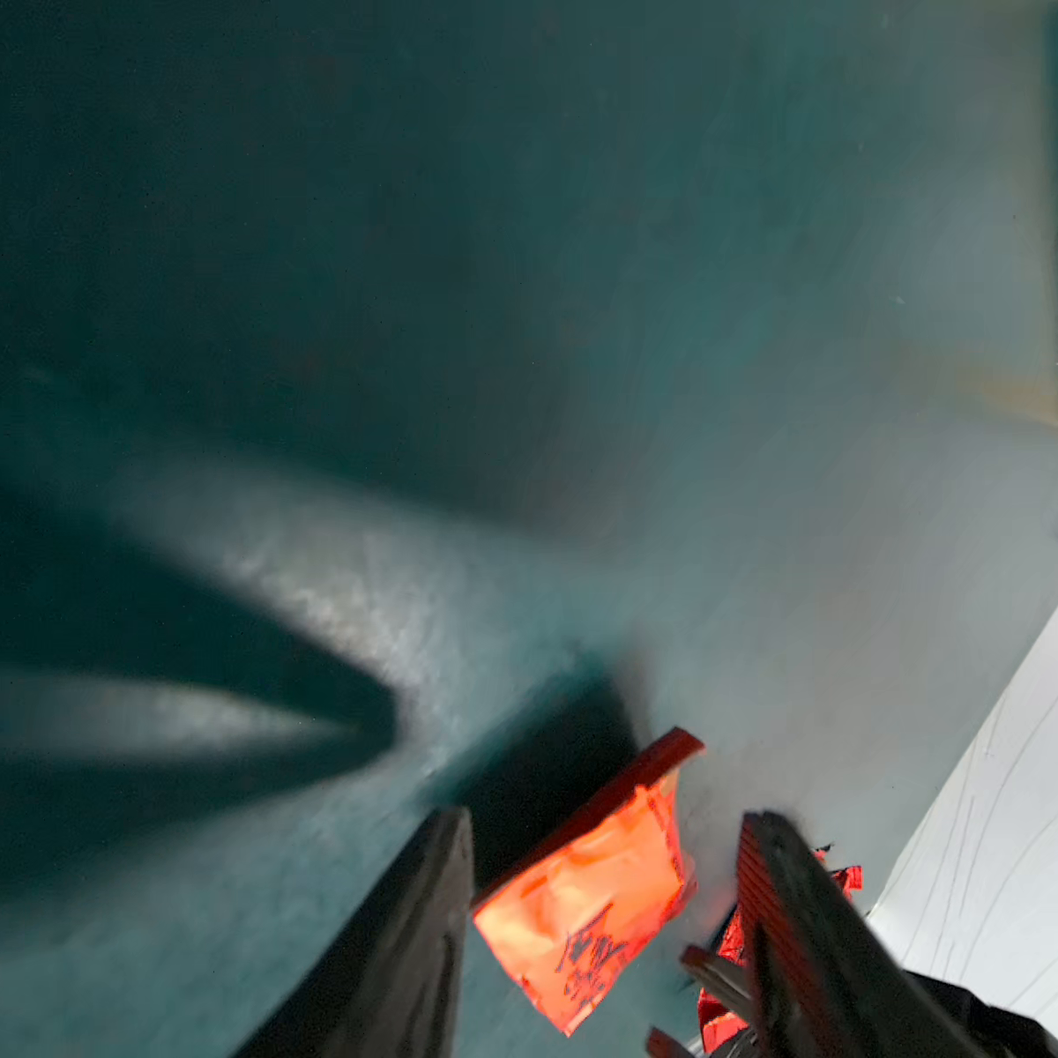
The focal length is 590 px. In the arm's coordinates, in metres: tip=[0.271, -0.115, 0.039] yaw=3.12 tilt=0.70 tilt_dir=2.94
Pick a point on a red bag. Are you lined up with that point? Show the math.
Red bag: pixel (602, 883)
Going straight down, the gripper lands at: (510, 721)
Offset right in the picture ≈ 0.008 m
Offset up in the picture ≈ -0.041 m
Picture right, in the arm's axes = (cos(yaw), sin(yaw)) = (cos(3.12), sin(3.12)) = (-1.000, 0.022)
Picture up, in the arm's axes = (-sin(yaw), cos(yaw)) = (-0.022, -1.000)
Move = offset right × picture right + offset up × picture up = 0.008 × (-1.000, 0.022) + (-0.041) × (-0.022, -1.000) = (-0.007, 0.041) m
Target = tip + move = (0.271, -0.115) + (-0.007, 0.041) = (0.264, -0.074) m
Distance to move = √((-0.007)² + 0.041²) = 0.042 m
Lined up (within 0.02 m)? 0.042 ≥ 0.02, so no
